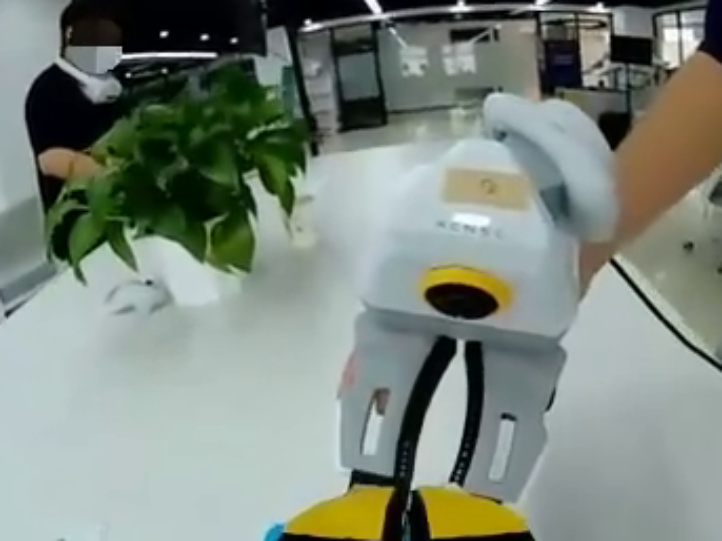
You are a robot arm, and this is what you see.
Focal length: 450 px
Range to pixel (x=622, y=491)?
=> It's about 25.1 cm away.
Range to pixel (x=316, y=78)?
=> It's about 605.4 cm away.
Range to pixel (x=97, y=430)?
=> It's about 40.3 cm away.
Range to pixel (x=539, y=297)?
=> It's about 12.9 cm away.
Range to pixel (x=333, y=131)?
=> It's about 614.4 cm away.
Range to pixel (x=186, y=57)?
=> It's about 498.3 cm away.
